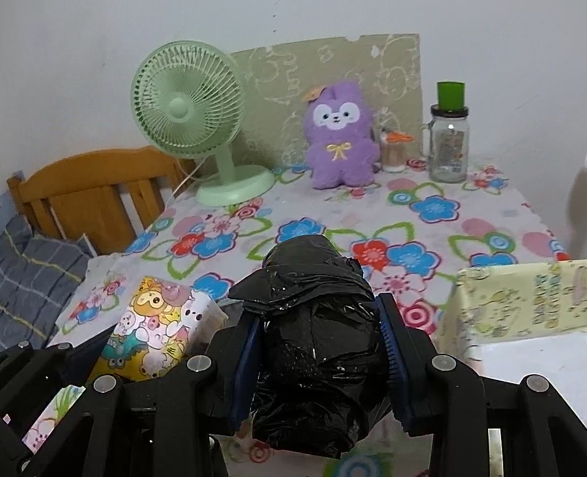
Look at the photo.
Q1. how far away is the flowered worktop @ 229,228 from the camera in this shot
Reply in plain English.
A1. From where the picture was taken, the flowered worktop @ 229,228 is about 54.1 centimeters away.

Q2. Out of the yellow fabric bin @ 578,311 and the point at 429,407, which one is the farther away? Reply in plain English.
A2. As for the yellow fabric bin @ 578,311 and the point at 429,407, the farther away is the yellow fabric bin @ 578,311.

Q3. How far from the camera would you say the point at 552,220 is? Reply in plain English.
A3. From the lens, the point at 552,220 is about 66.9 centimeters away.

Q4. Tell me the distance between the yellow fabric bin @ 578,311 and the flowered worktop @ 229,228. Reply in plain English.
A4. A straight line from the yellow fabric bin @ 578,311 to the flowered worktop @ 229,228 would be 50.6 centimeters long.

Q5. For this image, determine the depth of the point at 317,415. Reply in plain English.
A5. The camera is separated from the point at 317,415 by 8.8 centimeters.

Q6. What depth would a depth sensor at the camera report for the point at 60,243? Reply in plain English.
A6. The point at 60,243 has a depth from the camera of 90.5 centimeters.

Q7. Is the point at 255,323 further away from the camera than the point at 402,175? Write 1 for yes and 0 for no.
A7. 0

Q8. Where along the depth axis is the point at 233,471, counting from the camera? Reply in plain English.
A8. The point at 233,471 appears at a camera distance of 20.6 centimeters.

